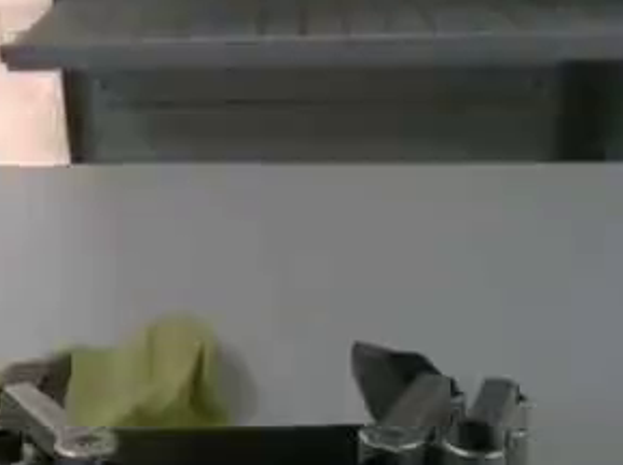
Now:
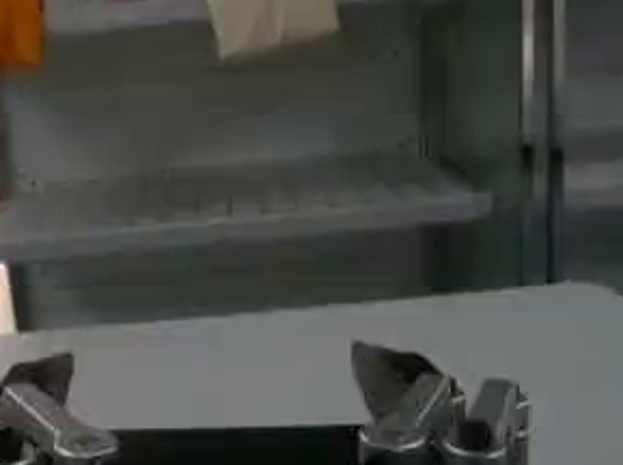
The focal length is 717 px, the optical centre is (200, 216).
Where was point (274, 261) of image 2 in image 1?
[377, 93]
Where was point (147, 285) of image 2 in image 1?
[224, 109]
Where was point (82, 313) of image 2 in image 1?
[146, 136]
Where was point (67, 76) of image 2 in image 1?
out of view
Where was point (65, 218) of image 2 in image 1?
[140, 19]
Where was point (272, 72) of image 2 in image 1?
out of view
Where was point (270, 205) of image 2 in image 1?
[401, 20]
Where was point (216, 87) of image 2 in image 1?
out of view
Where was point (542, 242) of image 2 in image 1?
out of view
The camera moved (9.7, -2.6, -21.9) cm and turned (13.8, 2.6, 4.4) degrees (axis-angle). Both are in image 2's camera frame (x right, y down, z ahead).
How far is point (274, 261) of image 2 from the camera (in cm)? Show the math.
In image 1: (377, 93)
Lens distortion: small
With the camera's turn undone = (377, 93) rotated by (-13.8, -2.6, -4.4) degrees = (337, 256)
Parallax in x = 337 - 274 = 63 px
Pixels from centre = 337 - 200 = 137 px
Depth = (focal length · move right - pixels from centre · move ahead) / parallax = (717 · 9.7 - 137 · (-21.9)) / 63 = (6954.9 - (-3000.3)) / 63 = 9955.2 / 63 = 158.0 cm
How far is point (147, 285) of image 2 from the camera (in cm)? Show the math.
In image 1: (224, 109)
Lens distortion: small
With the camera's turn undone = (224, 109) rotated by (-13.8, -2.6, -4.4) degrees = (190, 282)
Parallax in x = 190 - 147 = 43 px
Pixels from centre = 190 - 200 = -10 px
Depth = (focal length · move right - pixels from centre · move ahead) / parallax = (717 · 9.7 - (-10) · (-21.9)) / 43 = (6954.9 - 219) / 43 = 6735.9 / 43 = 156.6 cm
